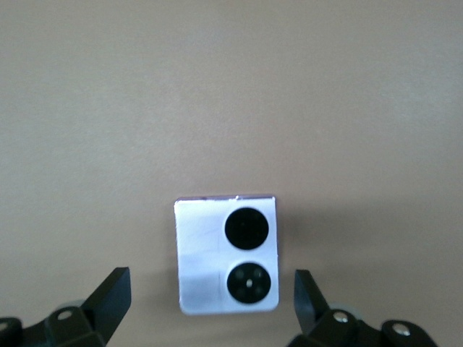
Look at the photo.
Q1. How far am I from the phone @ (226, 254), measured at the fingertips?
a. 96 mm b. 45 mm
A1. b. 45 mm

